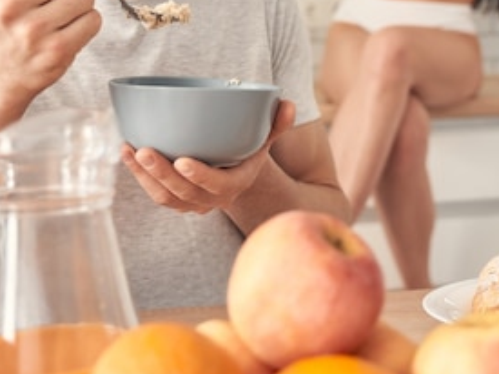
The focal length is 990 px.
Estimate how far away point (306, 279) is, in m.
0.518
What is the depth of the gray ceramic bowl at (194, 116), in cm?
78.5
